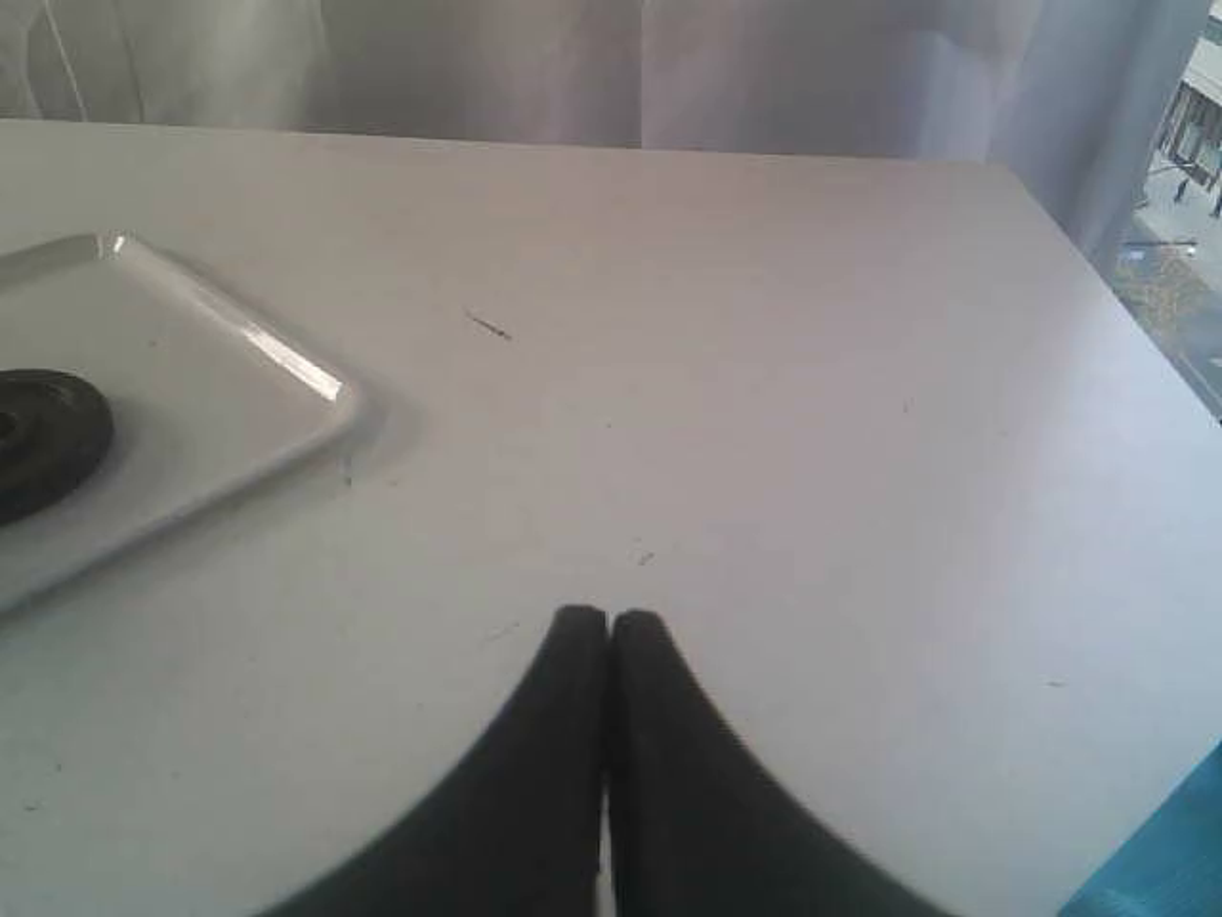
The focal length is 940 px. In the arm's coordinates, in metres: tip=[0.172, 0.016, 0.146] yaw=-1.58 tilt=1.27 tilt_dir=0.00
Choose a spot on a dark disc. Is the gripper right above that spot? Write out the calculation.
Dark disc: at (58, 428)
Going straight down, the gripper lands: below the image
Gap right in the image ≈ -0.214 m
Gap up in the image ≈ 0.215 m
Image right, in the arm's axes = (cos(yaw), sin(yaw)) = (cos(-1.58), sin(-1.58)) = (-0.009, -1.000)
Image up, in the arm's axes = (-sin(yaw), cos(yaw)) = (1.000, -0.009)
Move = gap right × image right + gap up × image up = -0.214 × (-0.009, -1.000) + 0.215 × (1.000, -0.009) = (0.217, 0.212) m
New position = tip + move = (0.172, 0.016) + (0.217, 0.212) = (0.389, 0.228) m
Length of the move = √(0.217² + 0.212²) = 0.303 m
Lined up (within 0.02 m)? 0.303 ≥ 0.02, so no
